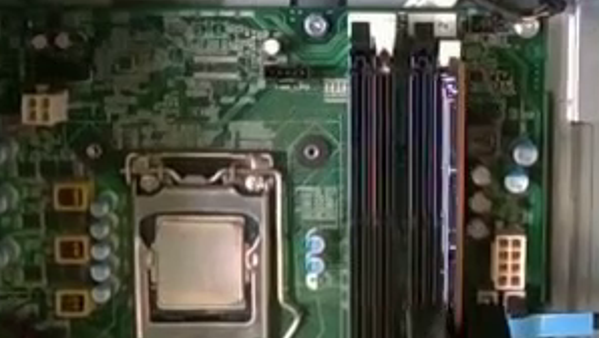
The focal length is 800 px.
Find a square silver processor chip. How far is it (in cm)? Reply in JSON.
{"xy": [197, 250], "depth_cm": 27.1}
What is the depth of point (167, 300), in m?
0.272
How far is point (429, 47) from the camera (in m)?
0.256
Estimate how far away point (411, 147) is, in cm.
26.9
